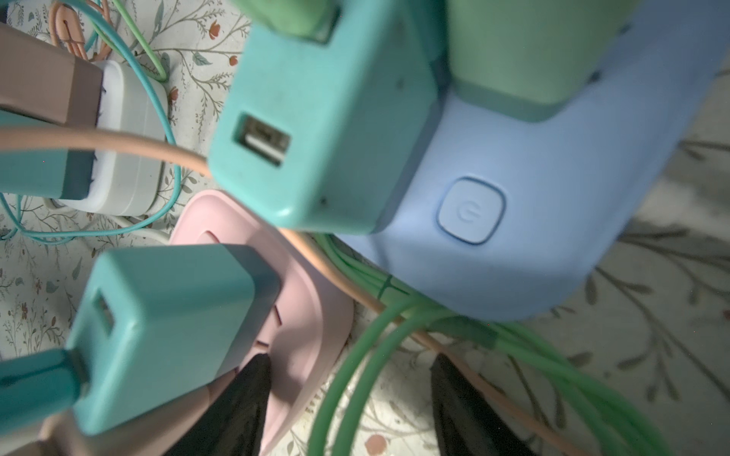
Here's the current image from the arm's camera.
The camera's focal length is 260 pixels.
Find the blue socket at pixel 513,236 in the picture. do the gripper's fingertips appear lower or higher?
Lower.
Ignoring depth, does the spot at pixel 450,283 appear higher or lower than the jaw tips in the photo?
Higher.
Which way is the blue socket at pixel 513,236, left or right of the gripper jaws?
Right.
